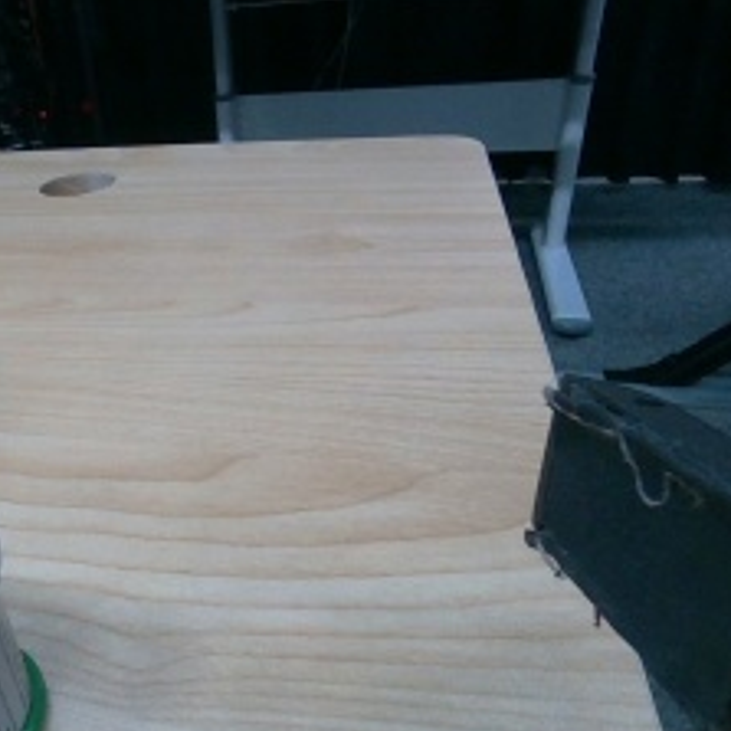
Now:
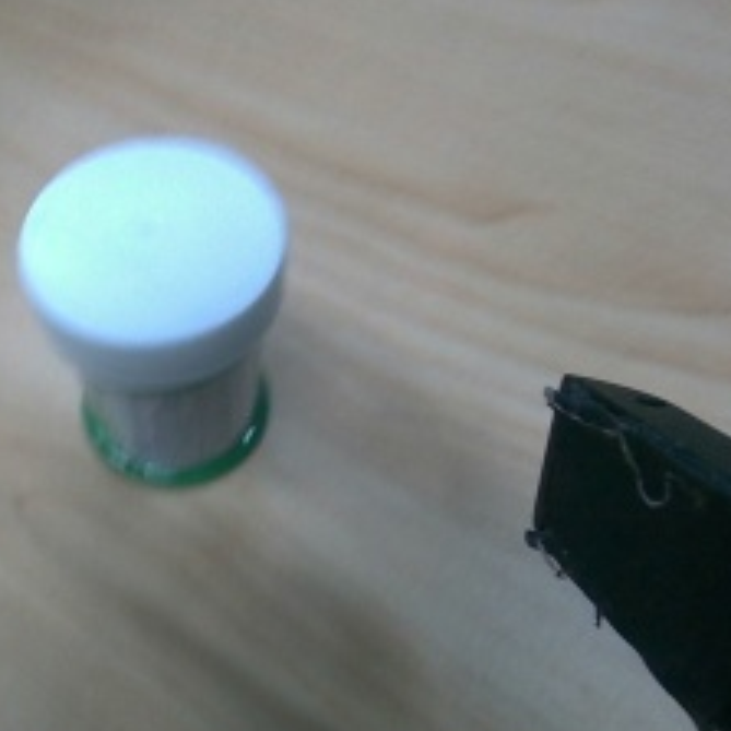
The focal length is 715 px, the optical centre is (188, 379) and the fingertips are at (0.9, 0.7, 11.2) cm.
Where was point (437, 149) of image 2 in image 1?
[153, 437]
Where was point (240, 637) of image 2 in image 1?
out of view
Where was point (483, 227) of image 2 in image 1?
[205, 483]
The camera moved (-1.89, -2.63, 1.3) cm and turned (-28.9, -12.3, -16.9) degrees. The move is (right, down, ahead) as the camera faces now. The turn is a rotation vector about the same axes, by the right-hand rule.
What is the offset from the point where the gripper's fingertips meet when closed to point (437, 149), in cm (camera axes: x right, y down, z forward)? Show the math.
Same point in image 1: (153, 437)
Lens distortion: small
Corrected for the turn = (153, 437) rotated by (28.9, 12.3, 16.9) degrees = (354, 70)
Shift in x = 354 - 437 = -83 px
Pixels from centre = 354 - 188 = 166 px
Depth = (focal length * move right - pixels from centre * move ahead) / shift = (715 * (-1.89) - 166 * 1.3) / (-83) = (-1351.35 - 215.8) / (-83) = -1567.15 / (-83) = 18.9 cm
Right of the camera = (x - centre x) * depth / focal length = (437 - 188) * 18.9 / 715 = 6.6 cm
Down from the camera = (y - centre y) * depth / focal length = (149 - 379) * 18.9 / 715 = -6.1 cm
From the fingertips = (right, down, depth) - fingertips = (6.6, -6.1, 18.9) - (0.9, 0.7, 11.2) = (5.7, -6.8, 7.7) cm
Between the fingers? no
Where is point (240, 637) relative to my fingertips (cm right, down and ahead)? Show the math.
Same point in image 1: out of view, so can't triangulate
Depth by eye ~ 12.8 cm
Right of the camera = (x - centre x) * depth / focal length = (240 - 188) * 12.8 / 715 = 0.9 cm
Down from the camera = (y - centre y) * depth / focal length = (637 - 379) * 12.8 / 715 = 4.6 cm
From the fingertips = (right, down, depth) - fingertips = (0.9, 4.6, 12.8) - (0.9, 0.7, 11.2) = (0.0, 3.9, 1.6) cm
Between the fingers? no
